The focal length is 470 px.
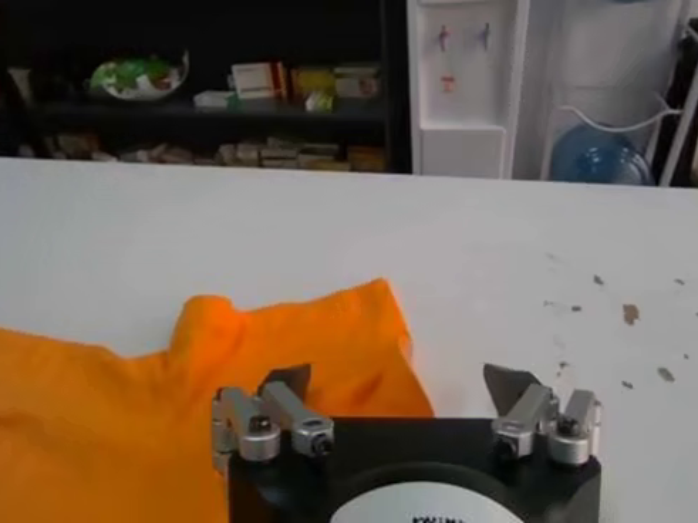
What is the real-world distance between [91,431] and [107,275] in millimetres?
140

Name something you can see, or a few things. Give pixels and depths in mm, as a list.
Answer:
- orange sleeve [302, 343]: 270 mm

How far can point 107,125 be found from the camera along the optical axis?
212.3 cm

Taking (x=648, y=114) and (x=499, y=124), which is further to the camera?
(x=648, y=114)

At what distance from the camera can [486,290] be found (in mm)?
288

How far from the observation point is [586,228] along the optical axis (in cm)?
32.5

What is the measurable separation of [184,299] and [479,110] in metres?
1.178

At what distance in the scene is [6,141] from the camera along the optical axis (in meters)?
2.290

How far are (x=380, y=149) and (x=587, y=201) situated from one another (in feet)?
4.798

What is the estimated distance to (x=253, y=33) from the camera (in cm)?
164.8

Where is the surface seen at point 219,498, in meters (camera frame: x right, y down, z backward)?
(-0.057, 0.104, -0.207)

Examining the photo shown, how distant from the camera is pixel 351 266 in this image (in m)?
0.323

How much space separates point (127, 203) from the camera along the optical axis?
0.434 m

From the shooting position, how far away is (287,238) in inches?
14.16

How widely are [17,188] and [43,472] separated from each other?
362mm

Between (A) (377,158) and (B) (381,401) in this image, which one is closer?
(B) (381,401)

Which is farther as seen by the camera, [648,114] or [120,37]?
[120,37]

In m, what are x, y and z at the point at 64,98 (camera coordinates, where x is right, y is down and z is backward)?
(-1.067, -0.612, -1.807)
